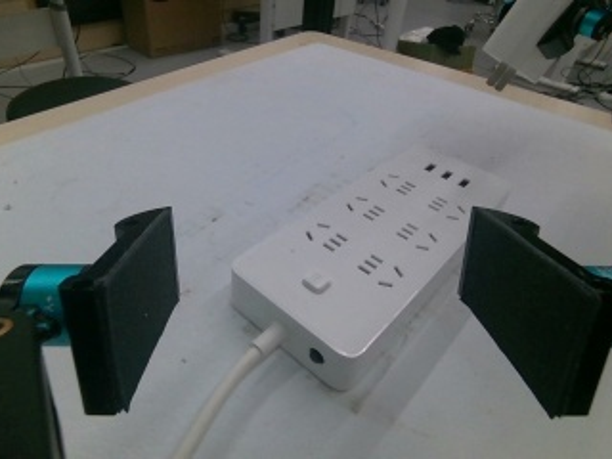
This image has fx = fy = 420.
measured depth of the point at <450, 320>: 25.3 cm
measured depth of the power strip at <370, 259>: 24.2 cm
measured depth of the point at <287, 146>: 40.0 cm
measured depth of the point at <109, 301>: 7.0 cm
